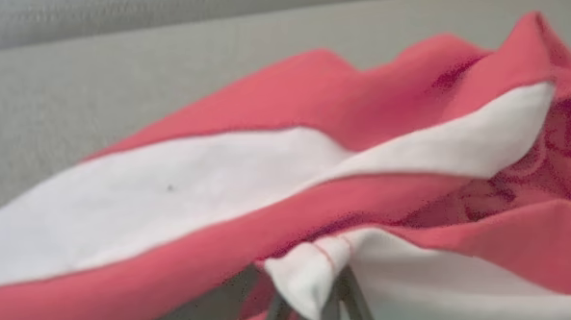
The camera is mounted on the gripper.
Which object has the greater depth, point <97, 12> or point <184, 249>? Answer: Point <97, 12> is deeper.
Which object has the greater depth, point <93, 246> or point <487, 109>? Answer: Point <487, 109> is deeper.
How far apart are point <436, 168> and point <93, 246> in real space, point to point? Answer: It comes to 9.2 cm.
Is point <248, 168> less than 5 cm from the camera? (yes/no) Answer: no
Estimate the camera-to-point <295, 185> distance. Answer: Close to 12.2 cm.
